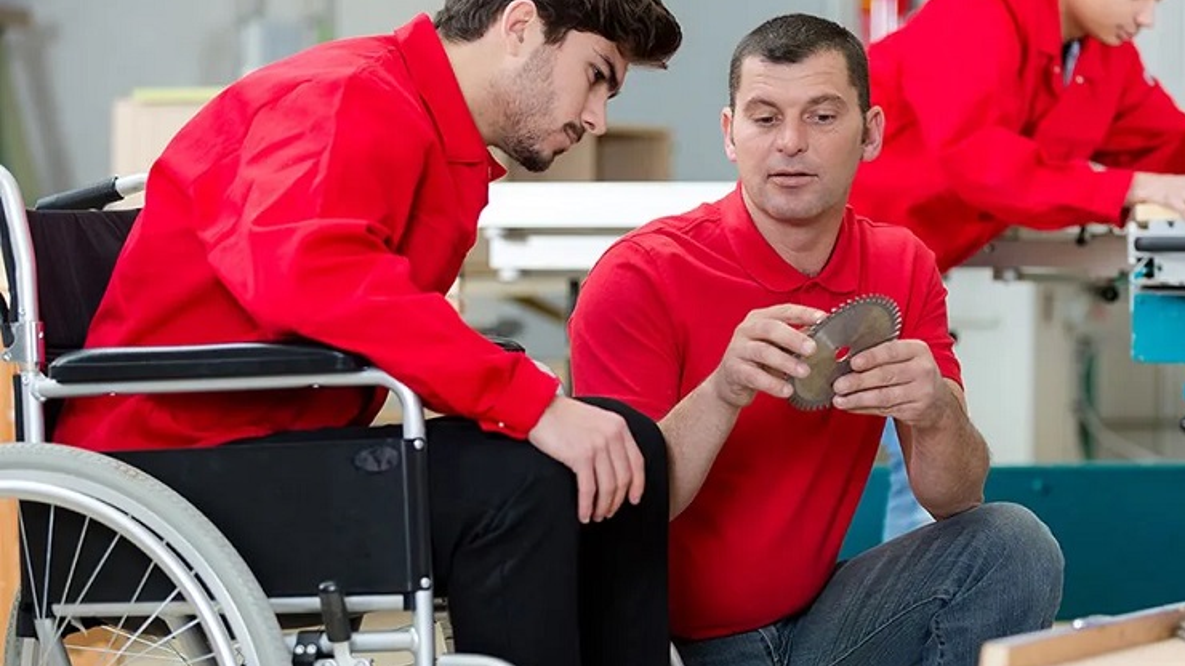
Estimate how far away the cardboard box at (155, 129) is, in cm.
810.2
